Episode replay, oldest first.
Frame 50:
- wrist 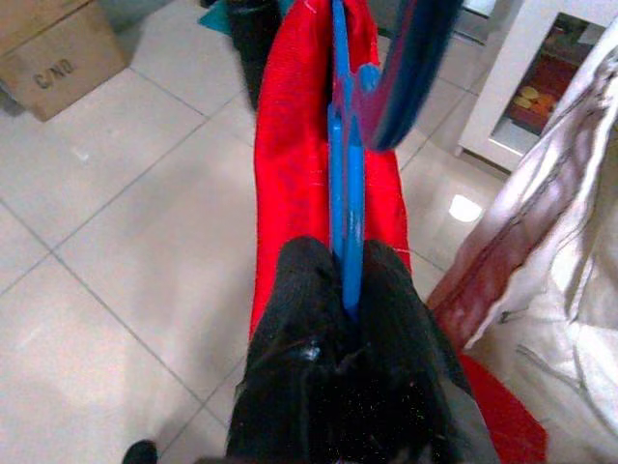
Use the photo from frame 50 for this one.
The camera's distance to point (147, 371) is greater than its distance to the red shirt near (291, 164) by 26 inches.
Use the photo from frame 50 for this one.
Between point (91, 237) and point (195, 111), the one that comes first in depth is point (91, 237).
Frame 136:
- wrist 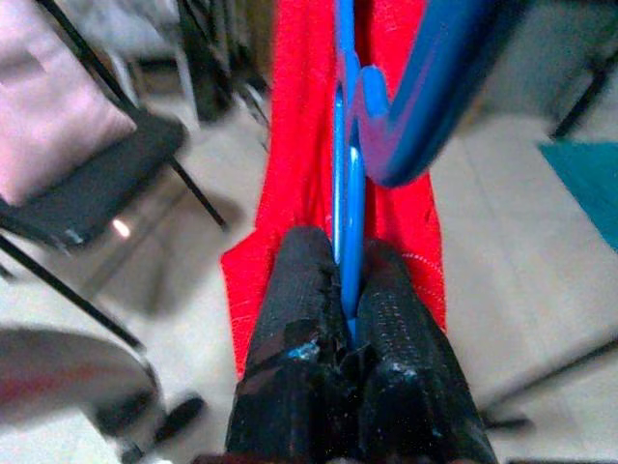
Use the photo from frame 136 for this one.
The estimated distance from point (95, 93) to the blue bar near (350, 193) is 34 inches.
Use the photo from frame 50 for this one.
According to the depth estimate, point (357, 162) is 3 inches from the camera.
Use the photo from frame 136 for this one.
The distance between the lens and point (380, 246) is 3 inches.
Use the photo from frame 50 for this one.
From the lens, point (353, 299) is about 3 inches away.
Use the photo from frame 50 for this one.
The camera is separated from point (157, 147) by 41 inches.
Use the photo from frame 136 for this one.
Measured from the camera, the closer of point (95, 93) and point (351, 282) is point (351, 282).
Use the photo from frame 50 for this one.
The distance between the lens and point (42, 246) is 37 inches.
